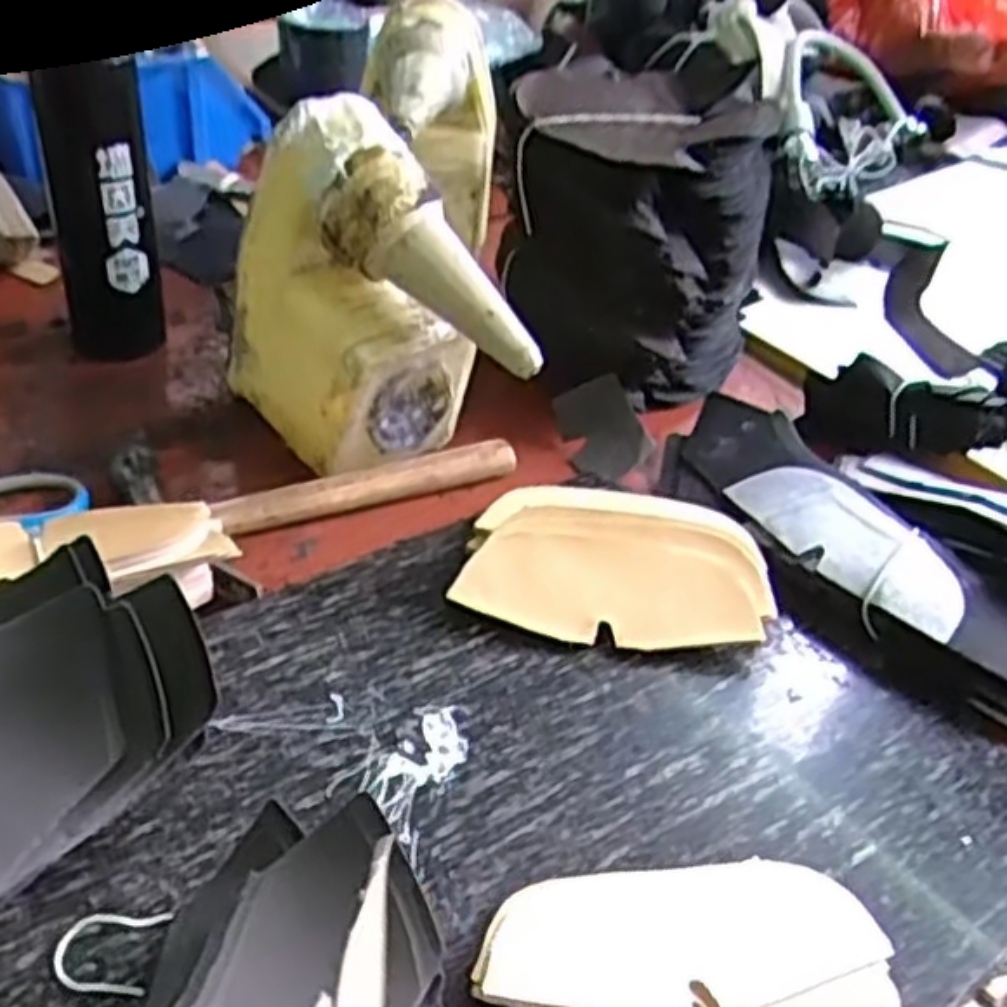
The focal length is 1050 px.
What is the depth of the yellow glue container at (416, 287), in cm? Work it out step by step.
Endpoints: (269, 144), (453, 435)
Real size ≈ 20.9 cm
Size in pixels = √((453 - 269)² + (435 - 144)²) = 344 px
Depth = focal length × real size / size in pixels = 1050 × 20.9 / 344 = 63.8 cm
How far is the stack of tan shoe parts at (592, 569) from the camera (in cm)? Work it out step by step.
Endpoints: (459, 569), (776, 609)
Real size ≈ 18.3 cm
Size in pixels = √((776 - 459)² + (609 - 569)²) = 320 px
Depth = focal length × real size / size in pixels = 1050 × 18.3 / 320 = 60.0 cm
